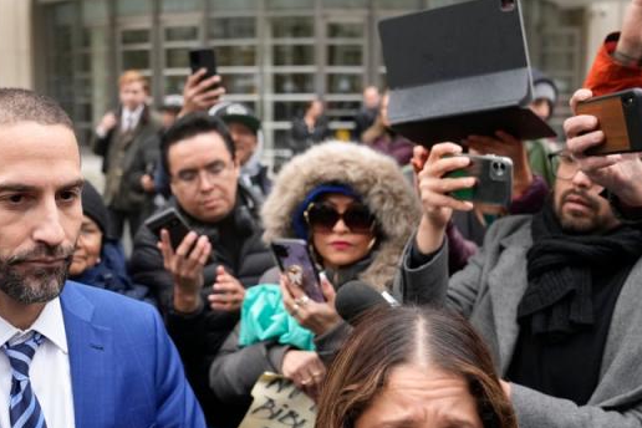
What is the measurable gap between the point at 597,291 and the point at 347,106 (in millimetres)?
16387

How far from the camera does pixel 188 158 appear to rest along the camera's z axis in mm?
3688

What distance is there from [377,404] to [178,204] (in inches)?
95.7

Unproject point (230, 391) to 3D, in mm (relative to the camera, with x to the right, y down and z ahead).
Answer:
(-317, 622, 2892)

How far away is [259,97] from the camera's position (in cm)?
1813

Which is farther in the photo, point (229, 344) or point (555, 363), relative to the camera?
point (229, 344)

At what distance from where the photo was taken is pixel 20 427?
5.84 feet

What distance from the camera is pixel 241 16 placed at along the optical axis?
18.1 m

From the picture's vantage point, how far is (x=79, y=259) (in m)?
3.45

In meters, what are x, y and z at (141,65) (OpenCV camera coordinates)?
(-4.05, -3.36, 18.54)

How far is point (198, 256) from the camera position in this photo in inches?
117

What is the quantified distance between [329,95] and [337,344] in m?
16.3

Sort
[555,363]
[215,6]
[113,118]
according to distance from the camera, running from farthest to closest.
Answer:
[215,6], [113,118], [555,363]

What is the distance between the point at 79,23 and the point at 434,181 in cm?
1833

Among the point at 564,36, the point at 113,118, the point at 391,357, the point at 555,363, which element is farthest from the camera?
the point at 564,36

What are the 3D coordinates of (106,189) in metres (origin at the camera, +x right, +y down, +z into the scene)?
(-2.03, -0.23, 7.72)

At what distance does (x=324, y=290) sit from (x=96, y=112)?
17.8 m

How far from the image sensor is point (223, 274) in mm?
3037

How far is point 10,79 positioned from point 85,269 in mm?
17313

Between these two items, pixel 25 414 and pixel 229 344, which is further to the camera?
pixel 229 344

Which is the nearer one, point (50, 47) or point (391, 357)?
point (391, 357)

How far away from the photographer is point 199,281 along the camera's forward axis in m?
3.09

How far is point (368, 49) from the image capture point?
18.4m
